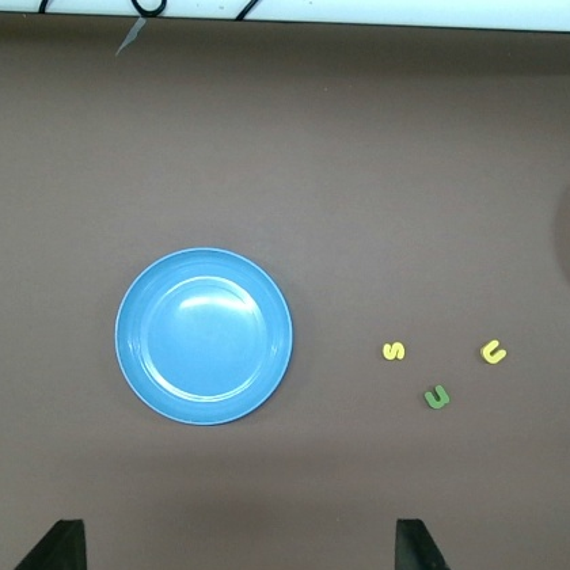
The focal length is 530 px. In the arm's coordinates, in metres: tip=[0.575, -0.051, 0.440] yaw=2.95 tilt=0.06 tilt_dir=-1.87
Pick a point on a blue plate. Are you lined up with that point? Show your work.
Blue plate: at (204, 326)
Spot straight below the gripper: (265, 376)
Gap right in the image: about -0.069 m
Gap up in the image: about 0.059 m
Image right, in the arm's axes = (cos(yaw), sin(yaw)) = (cos(2.95), sin(2.95)) = (-0.982, 0.190)
Image up, in the arm's axes = (-sin(yaw), cos(yaw)) = (-0.190, -0.982)
Move = gap right * image right + gap up * image up = -0.069 * (-0.982, 0.190) + 0.059 * (-0.190, -0.982) = (0.057, -0.071) m
Goal = tip + move = (0.575, -0.051) + (0.057, -0.071) = (0.632, -0.122) m
Length of the move = sqrt(0.057^2 + (-0.071)^2) = 0.091 m
Lined up (within 0.02 m)? 0.091 >= 0.02, so no
